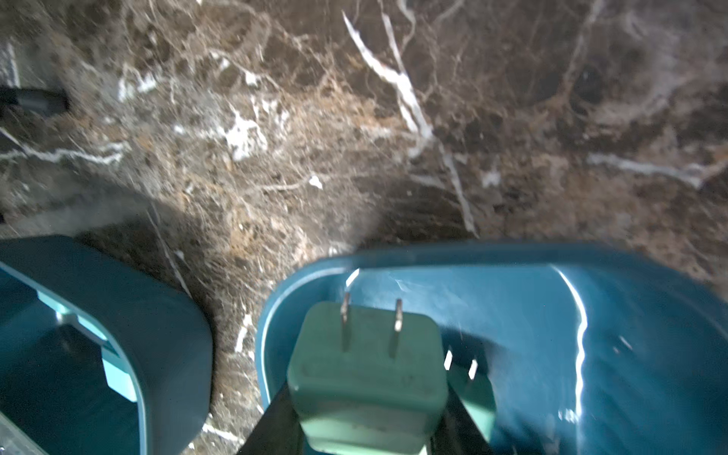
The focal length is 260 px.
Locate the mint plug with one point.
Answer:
(366, 378)

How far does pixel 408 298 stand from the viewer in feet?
0.51

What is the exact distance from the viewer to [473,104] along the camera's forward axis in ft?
0.42

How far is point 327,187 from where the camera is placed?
0.533 feet

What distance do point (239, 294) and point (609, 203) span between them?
23.6cm

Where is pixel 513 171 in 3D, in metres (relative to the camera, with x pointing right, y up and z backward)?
(0.077, 0.028, -0.128)

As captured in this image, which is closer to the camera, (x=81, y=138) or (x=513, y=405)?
(x=513, y=405)

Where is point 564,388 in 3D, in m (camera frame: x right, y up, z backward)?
(0.109, -0.078, -0.136)

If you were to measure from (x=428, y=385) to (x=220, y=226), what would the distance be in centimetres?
18.6

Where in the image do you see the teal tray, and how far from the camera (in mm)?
(579, 334), 129 mm

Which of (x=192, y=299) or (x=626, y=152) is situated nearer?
(x=626, y=152)

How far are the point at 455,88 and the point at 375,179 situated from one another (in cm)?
6.0

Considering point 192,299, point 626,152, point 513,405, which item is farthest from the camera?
point 192,299

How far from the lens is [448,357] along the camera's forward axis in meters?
0.15

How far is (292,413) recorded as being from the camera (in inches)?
2.88

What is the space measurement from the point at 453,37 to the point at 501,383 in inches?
6.93

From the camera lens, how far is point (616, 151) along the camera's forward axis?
0.11 metres

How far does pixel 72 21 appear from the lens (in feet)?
0.69

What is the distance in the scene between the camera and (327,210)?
165mm
